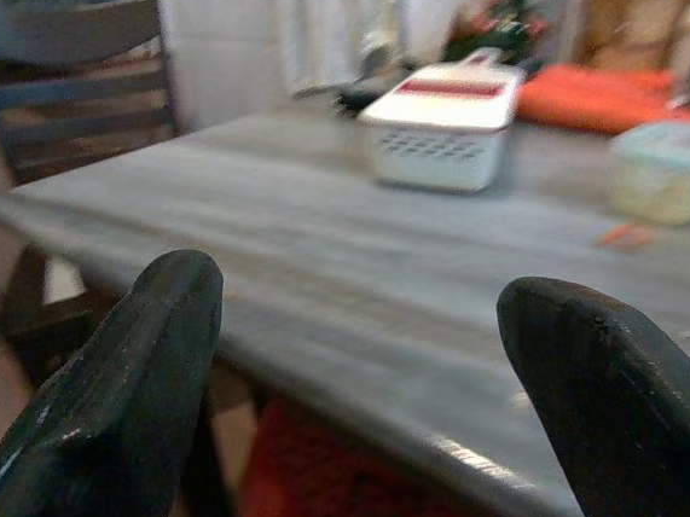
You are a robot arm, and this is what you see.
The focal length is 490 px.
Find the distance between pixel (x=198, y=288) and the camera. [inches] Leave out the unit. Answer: 3.4
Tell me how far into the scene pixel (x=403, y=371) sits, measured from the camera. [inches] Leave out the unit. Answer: 8.4
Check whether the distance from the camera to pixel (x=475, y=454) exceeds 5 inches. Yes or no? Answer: Yes.
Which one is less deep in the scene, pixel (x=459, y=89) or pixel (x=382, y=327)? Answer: pixel (x=382, y=327)
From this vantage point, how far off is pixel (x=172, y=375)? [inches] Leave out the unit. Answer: 2.9
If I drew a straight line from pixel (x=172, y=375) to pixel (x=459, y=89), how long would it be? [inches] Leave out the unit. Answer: 15.3
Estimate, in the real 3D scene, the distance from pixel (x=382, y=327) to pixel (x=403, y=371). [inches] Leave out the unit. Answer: 1.2
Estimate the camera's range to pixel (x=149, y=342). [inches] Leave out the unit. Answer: 2.6
